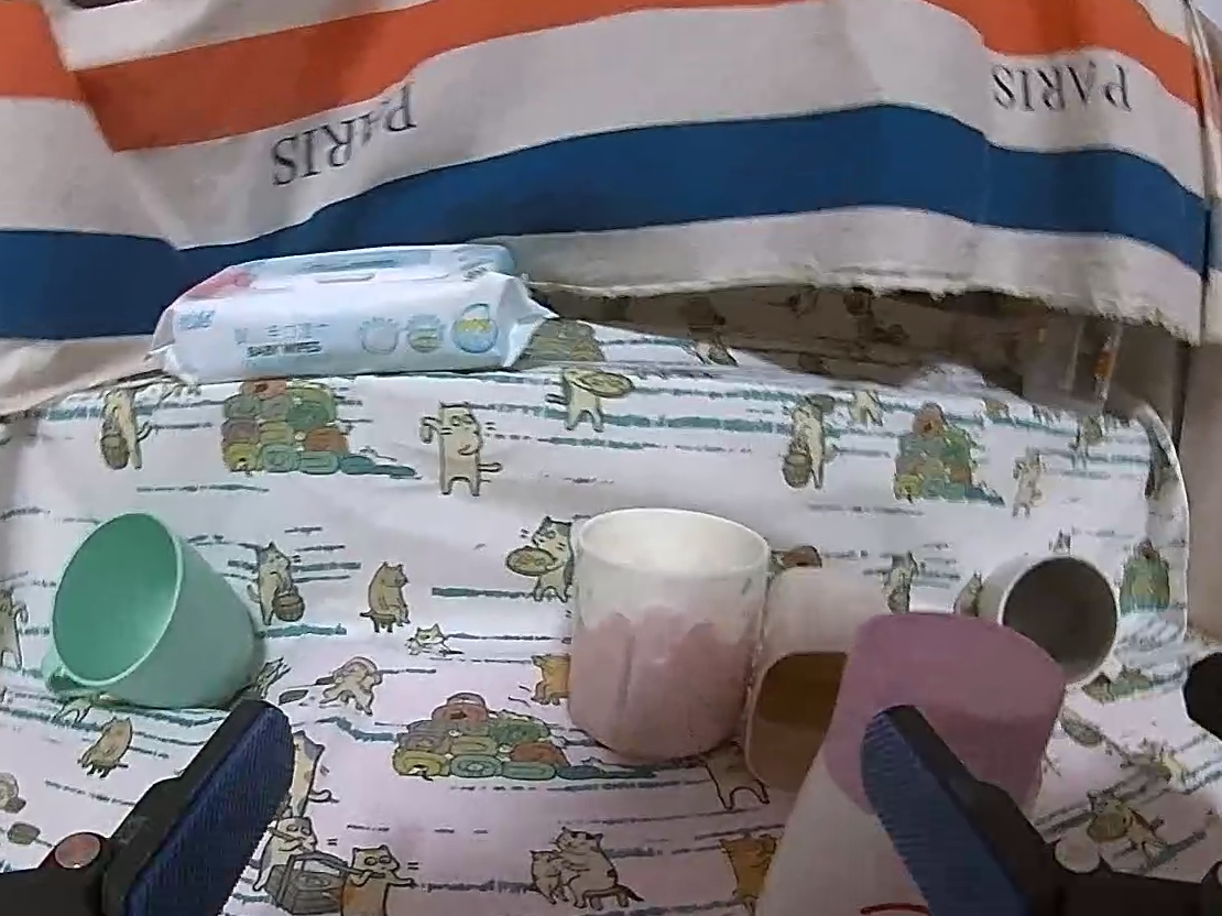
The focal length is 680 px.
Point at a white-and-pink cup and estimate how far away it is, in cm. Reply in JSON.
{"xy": [665, 635], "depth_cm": 25.2}
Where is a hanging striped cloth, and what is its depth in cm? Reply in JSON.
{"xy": [531, 51], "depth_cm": 33.9}
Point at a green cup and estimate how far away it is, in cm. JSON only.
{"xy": [146, 611], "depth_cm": 30.5}
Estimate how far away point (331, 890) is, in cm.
19.5
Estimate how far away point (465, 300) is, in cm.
32.8
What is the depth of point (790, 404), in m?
0.37
